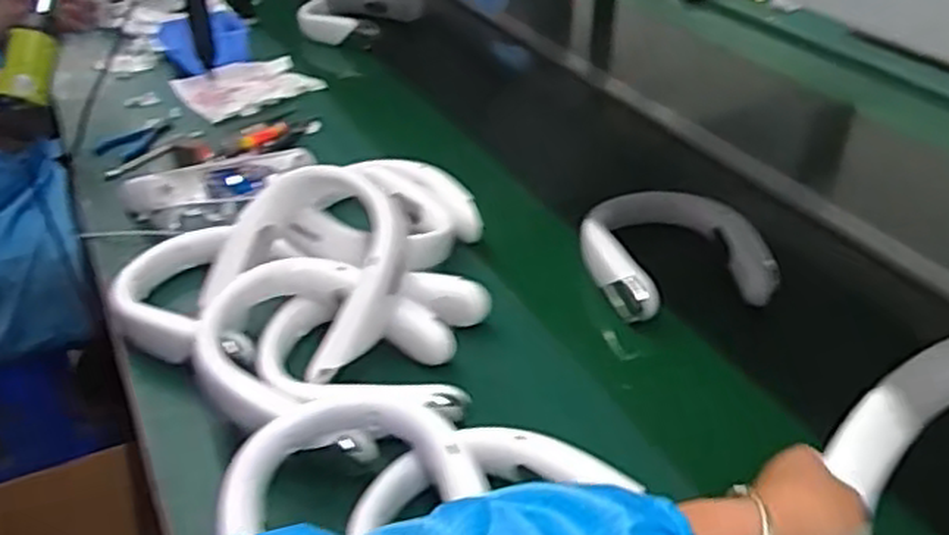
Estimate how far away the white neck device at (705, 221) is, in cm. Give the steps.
Edge pixels: (584, 266), (765, 243)
Real size across the view ≈ 21.3 cm
Size in the image = √((765 − 584)² + (266 − 243)²) = 182 px
Focal length ≈ 820 px
Depth = focal length × real size ÷ size in the image = 820 × 21.3 ÷ 182 = 96.0 cm
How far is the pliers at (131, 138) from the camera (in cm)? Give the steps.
Edge pixels: (92, 151), (172, 126)
Real size across the view ≈ 11.0 cm
Size in the image = √((172 − 92)² + (151 − 126)²) = 84 px
Depth = focal length × real size ÷ size in the image = 820 × 11.0 ÷ 84 = 107.4 cm
